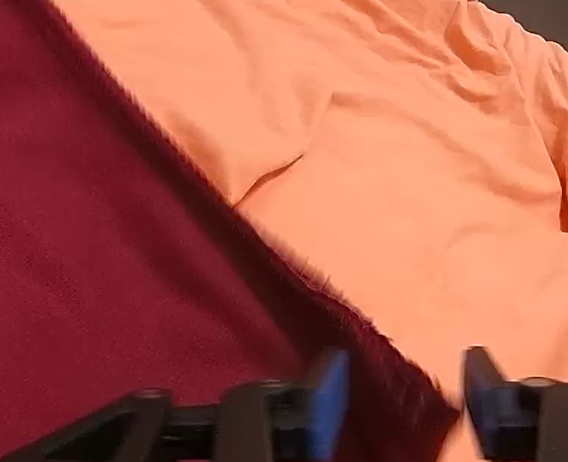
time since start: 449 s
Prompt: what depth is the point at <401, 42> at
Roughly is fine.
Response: ~66 cm

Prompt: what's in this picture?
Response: a dark red cloth with a fuzzy edge and a wrinkled light orange cloth, with blurry dark gripper parts at the bottom.

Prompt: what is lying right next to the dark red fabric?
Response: a light orange fabric is right next to it.

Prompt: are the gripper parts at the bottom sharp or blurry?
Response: blurry, out of focus

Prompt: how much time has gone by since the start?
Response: 449 s

